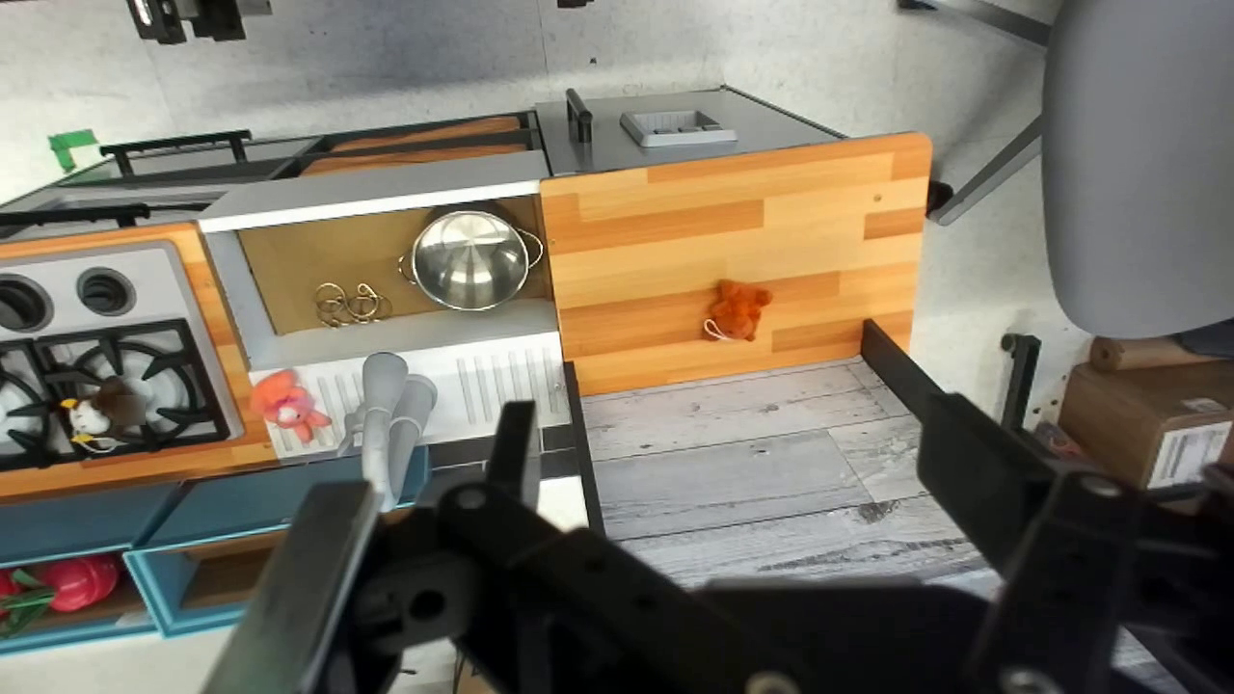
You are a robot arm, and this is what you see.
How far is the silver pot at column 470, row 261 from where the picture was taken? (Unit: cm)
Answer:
74.6 centimeters
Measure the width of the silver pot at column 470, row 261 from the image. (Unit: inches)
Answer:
5.0 inches
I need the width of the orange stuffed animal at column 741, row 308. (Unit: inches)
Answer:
2.1 inches
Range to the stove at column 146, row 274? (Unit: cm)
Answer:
65.7 centimeters
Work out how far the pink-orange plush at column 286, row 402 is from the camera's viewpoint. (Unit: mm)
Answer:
730 millimeters
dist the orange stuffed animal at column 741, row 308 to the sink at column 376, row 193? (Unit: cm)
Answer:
39.0 centimeters
